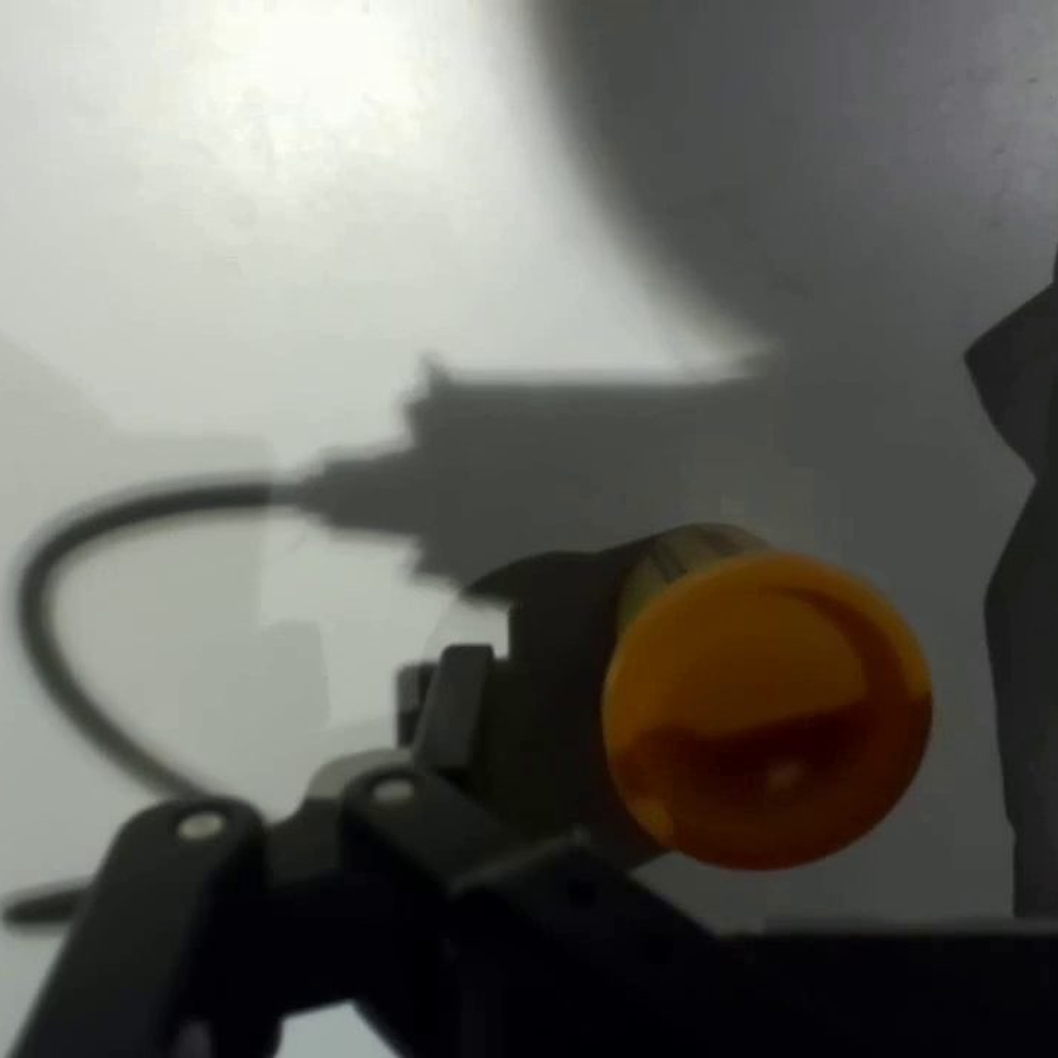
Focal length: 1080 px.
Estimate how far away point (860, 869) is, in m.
0.237
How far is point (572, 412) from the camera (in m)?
0.209
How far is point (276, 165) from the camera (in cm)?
19.4
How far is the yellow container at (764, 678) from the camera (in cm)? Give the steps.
Real size ≈ 5.1 cm
Edges: (614, 654), (917, 769)
Apparent size = √((917 − 614)² + (769 − 654)²) = 324 px
Distance = focal length × real size / apparent size = 1080 × 5.1 / 324 = 17.0 cm
